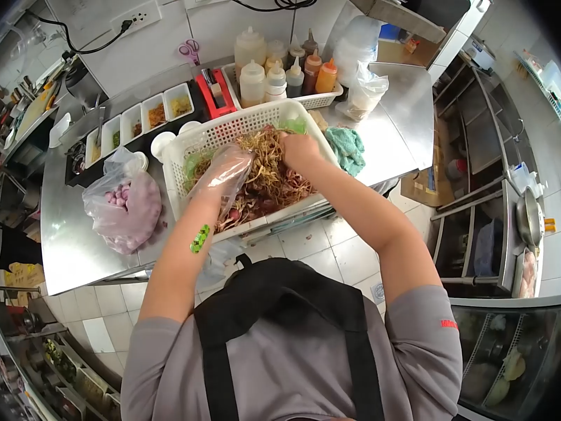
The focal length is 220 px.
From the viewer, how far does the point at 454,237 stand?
3.331 feet

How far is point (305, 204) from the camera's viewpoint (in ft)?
1.410

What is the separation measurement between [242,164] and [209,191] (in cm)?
8.4

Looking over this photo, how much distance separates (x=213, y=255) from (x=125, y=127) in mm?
520

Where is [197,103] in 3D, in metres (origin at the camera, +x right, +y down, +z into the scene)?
(-0.213, -0.282, 0.484)

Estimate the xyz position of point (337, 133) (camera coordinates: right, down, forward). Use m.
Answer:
(0.151, -0.203, 0.528)

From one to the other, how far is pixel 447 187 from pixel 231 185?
169.4 cm

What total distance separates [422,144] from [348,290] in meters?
0.627

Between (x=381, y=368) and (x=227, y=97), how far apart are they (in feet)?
1.995

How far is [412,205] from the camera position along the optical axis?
1.381 metres

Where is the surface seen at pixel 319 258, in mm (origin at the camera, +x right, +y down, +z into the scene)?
(242, 292, 1290)

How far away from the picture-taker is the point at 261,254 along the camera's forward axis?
1276 mm

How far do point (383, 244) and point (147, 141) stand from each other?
0.592m

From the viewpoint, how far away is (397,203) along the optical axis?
138.6 centimetres

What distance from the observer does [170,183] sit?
39.5cm

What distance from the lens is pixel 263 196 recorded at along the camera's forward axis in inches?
17.69

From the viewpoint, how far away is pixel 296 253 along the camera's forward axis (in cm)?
128.6

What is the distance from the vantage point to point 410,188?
1.410 metres
